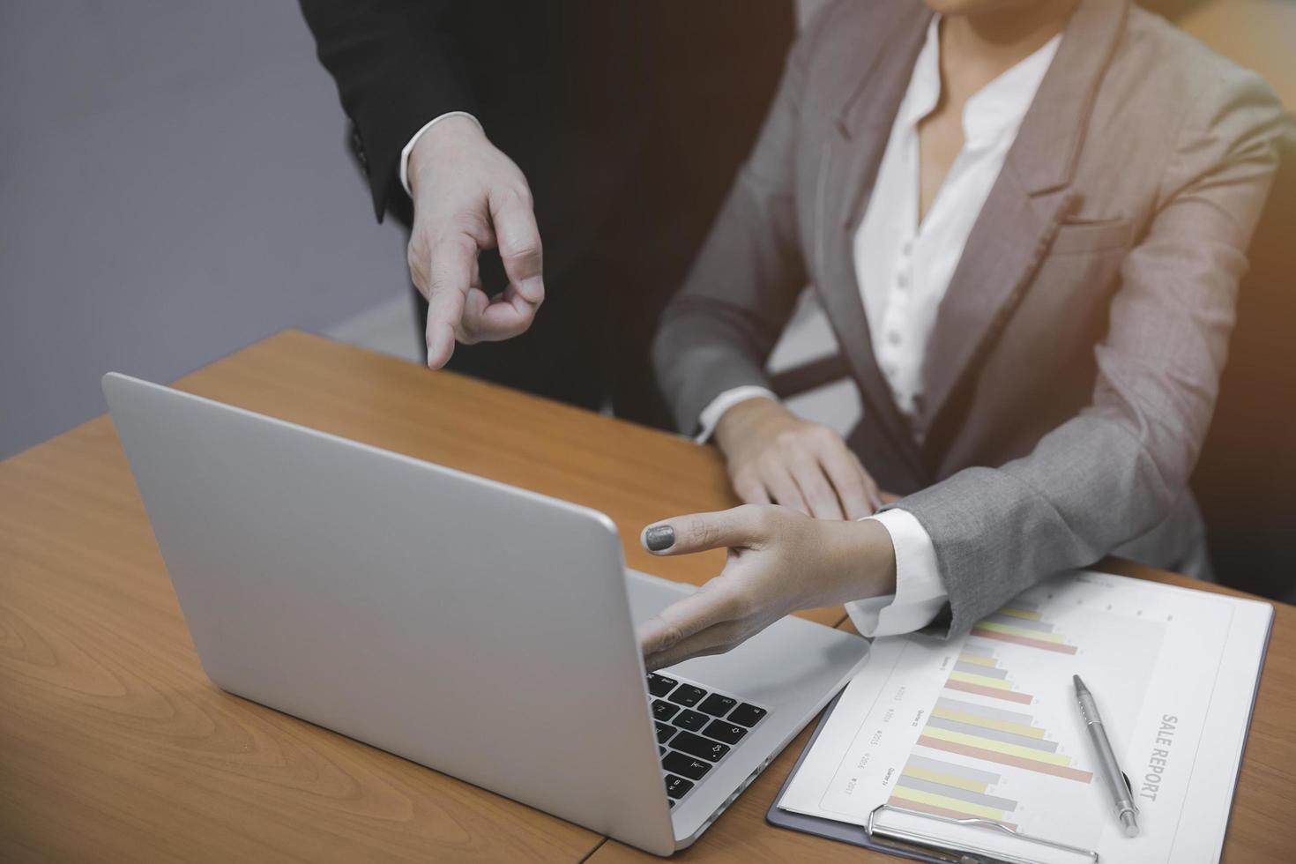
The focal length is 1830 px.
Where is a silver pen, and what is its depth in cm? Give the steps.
Pixel: (1107, 761)
Edge pixels: (1076, 675), (1136, 836)
Size in pixels = sqrt((1136 - 1076)^2 + (836 - 675)^2) = 172 px
True size: about 10.1 cm
Depth = focal length * true size / size in pixels = 1830 * 10.1 / 172 = 107.5 cm
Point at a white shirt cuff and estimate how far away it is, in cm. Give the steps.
Pixel: (909, 582)
Edge pixels: (890, 635), (918, 521)
Size in pixels = sqrt((918 - 890)^2 + (635 - 521)^2) = 117 px
True size: about 7.8 cm
Depth = focal length * true size / size in pixels = 1830 * 7.8 / 117 = 122.0 cm
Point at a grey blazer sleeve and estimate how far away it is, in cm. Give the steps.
Pixel: (741, 271)
Edge pixels: (687, 430), (815, 22)
Size in pixels = sqrt((815 - 687)^2 + (430 - 22)^2) = 428 px
True size: about 40.2 cm
Depth = focal length * true size / size in pixels = 1830 * 40.2 / 428 = 171.9 cm
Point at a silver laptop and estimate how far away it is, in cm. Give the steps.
Pixel: (457, 621)
Edge pixels: (135, 477), (767, 762)
Size in pixels = sqrt((767 - 135)^2 + (762 - 477)^2) = 693 px
True size: about 39.9 cm
Depth = focal length * true size / size in pixels = 1830 * 39.9 / 693 = 105.4 cm
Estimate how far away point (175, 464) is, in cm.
108.8
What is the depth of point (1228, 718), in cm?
114.0
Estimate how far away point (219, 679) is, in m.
1.203
